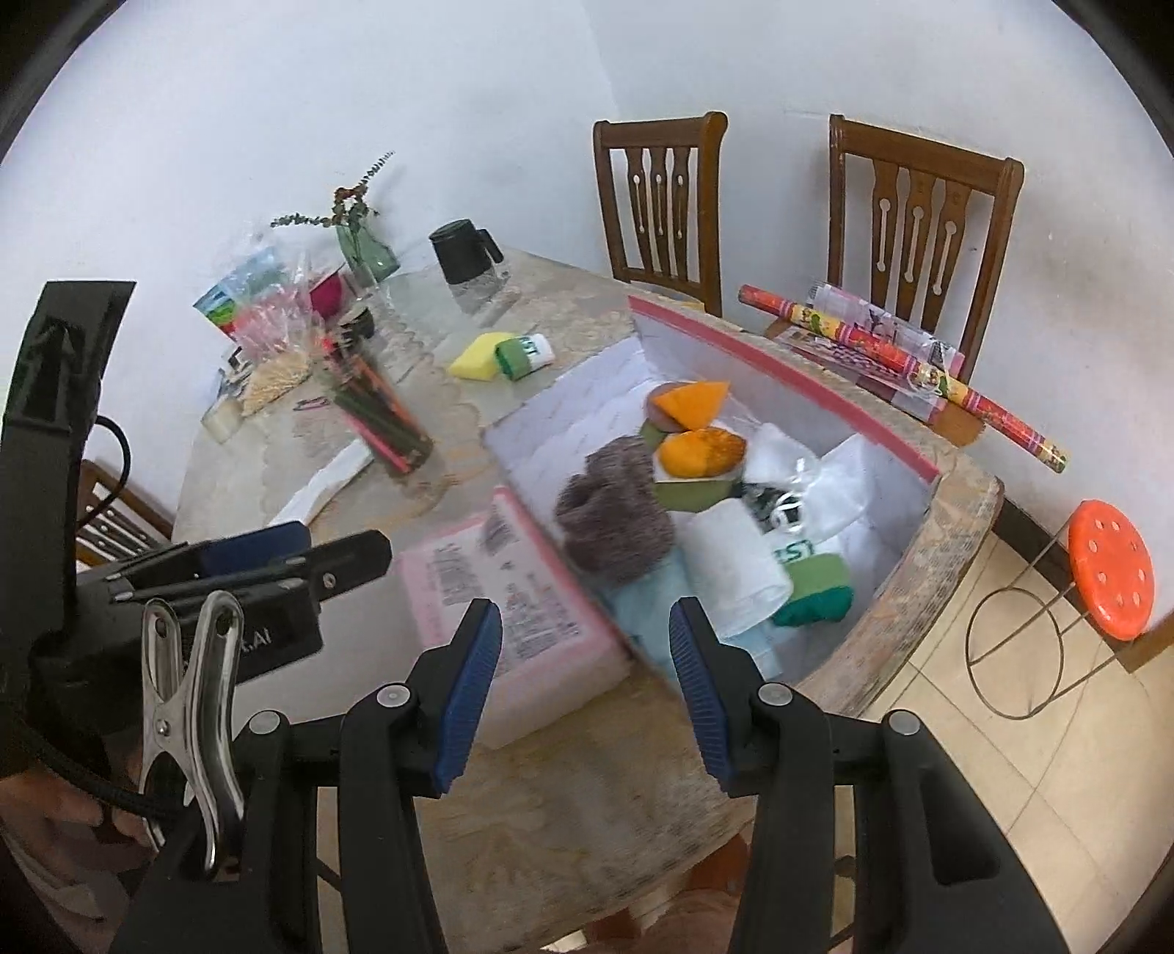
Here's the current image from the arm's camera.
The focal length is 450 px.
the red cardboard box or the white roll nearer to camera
The white roll.

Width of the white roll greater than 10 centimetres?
Nope.

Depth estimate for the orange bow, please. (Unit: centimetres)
About 30.9 centimetres.

